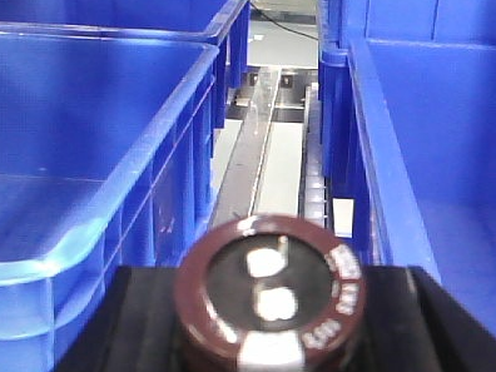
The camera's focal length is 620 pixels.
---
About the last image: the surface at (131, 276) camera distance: 0.11 m
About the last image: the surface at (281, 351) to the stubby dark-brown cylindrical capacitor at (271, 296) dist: 0.01 m
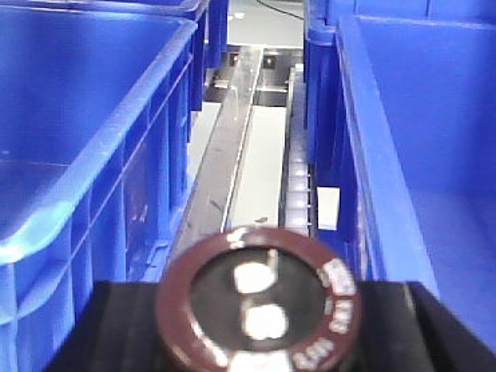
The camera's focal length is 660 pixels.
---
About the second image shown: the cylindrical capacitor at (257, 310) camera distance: 0.09 m
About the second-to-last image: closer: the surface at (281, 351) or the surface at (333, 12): the surface at (281, 351)
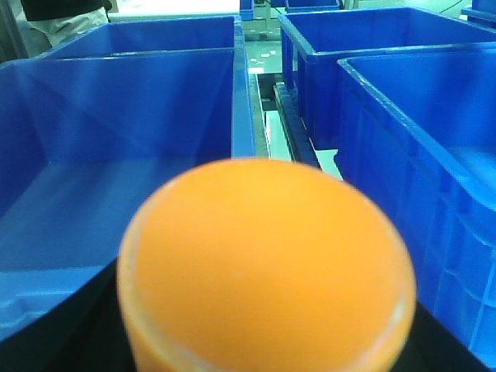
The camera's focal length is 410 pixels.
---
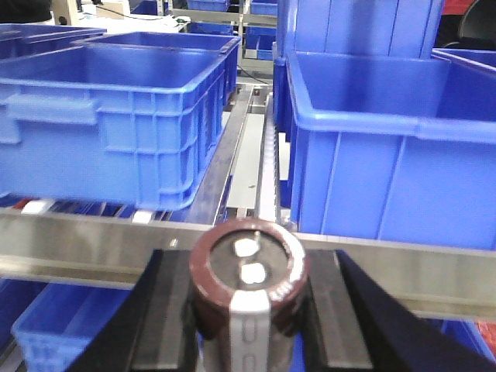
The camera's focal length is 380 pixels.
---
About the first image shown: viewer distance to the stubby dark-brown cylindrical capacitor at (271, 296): 0.09 m
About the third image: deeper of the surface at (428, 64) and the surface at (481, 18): the surface at (481, 18)
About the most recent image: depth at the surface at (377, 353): 0.07 m
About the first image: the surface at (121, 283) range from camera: 0.11 m
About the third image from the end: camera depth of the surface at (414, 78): 0.57 m
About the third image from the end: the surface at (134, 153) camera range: 0.38 m
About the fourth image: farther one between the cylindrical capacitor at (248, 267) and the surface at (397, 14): the surface at (397, 14)
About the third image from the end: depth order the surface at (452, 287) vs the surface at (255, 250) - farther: the surface at (452, 287)
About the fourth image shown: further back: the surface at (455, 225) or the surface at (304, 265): the surface at (455, 225)
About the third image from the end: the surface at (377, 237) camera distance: 0.25 m
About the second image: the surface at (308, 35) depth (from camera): 0.60 m
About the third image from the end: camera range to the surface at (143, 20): 0.58 m
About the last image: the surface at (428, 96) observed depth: 0.78 m
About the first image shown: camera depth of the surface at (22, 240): 0.56 m
